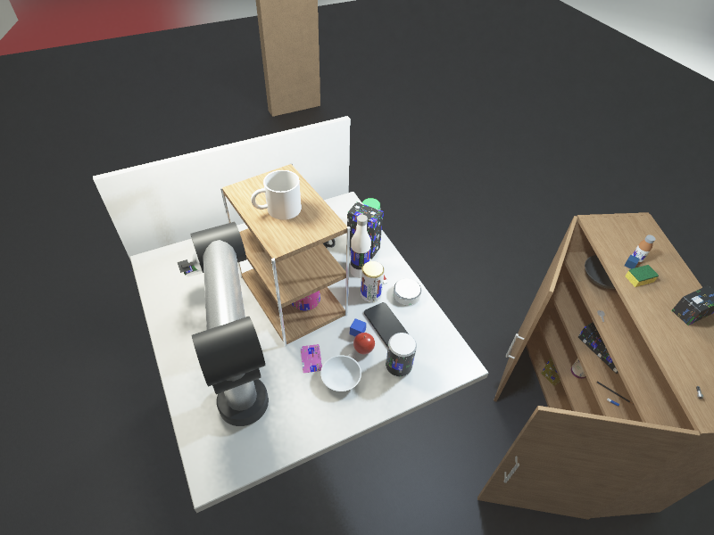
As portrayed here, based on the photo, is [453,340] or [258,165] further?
[258,165]

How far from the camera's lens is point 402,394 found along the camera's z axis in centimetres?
130.7

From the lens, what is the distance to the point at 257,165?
5.453 ft

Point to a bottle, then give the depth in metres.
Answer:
[360, 247], 1.470 metres

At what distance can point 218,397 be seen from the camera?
124.8 cm

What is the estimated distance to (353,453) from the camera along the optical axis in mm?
2148

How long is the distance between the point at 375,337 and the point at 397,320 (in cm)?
8.7

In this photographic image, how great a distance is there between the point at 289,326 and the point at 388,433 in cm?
103.4

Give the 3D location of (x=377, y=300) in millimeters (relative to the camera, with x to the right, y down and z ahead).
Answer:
(61, 102, 1508)

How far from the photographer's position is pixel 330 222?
1.218 m

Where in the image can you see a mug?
(280, 201)

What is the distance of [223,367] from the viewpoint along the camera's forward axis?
0.848 meters

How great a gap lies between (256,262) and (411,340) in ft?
1.542

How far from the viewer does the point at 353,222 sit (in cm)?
155.1

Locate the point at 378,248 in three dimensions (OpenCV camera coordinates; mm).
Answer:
(73, -64, 1652)

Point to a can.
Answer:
(407, 292)

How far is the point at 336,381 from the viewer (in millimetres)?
1323

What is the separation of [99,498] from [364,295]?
4.765 ft

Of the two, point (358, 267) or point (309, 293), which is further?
point (358, 267)

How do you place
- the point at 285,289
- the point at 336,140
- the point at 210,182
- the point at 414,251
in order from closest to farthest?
1. the point at 285,289
2. the point at 210,182
3. the point at 336,140
4. the point at 414,251
